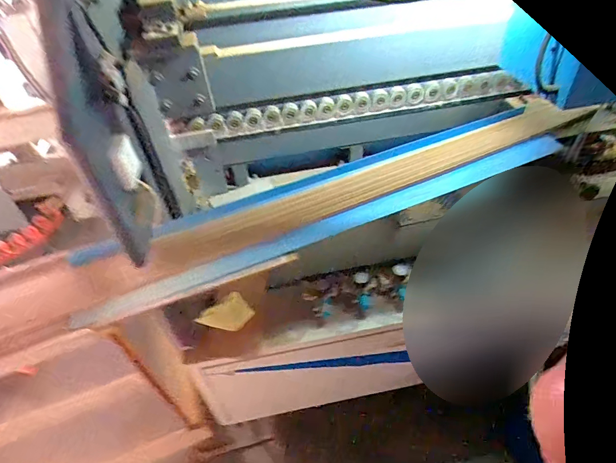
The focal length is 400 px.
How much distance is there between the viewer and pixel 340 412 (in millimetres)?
1401

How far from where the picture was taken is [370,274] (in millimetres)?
1077

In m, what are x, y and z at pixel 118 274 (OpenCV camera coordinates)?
(-0.455, 0.104, 0.954)

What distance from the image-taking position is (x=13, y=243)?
132.9 centimetres

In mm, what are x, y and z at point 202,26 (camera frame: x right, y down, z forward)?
(-294, -574, 1112)

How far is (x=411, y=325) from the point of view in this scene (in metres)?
1.100

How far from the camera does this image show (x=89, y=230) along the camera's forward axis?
52.55 inches

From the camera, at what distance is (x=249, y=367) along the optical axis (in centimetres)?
103.6

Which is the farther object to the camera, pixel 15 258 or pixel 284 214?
pixel 15 258

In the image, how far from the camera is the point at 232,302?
1075 millimetres

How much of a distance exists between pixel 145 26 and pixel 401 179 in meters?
0.733

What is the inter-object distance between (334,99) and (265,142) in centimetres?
26.4

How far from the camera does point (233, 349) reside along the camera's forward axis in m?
1.009

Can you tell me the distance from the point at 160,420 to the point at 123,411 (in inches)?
5.30

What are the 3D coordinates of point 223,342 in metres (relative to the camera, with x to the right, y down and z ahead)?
(-0.217, 0.286, 1.020)

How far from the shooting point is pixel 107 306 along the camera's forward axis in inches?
32.34

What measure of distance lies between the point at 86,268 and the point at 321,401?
2.606 ft

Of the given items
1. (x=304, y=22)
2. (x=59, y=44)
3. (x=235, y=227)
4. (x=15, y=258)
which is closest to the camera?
(x=59, y=44)

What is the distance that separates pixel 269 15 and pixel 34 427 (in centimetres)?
148.2

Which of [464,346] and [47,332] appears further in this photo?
[464,346]

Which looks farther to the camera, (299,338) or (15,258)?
(15,258)

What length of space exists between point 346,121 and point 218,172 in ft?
1.532

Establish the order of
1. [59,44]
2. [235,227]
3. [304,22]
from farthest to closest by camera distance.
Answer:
[304,22], [235,227], [59,44]
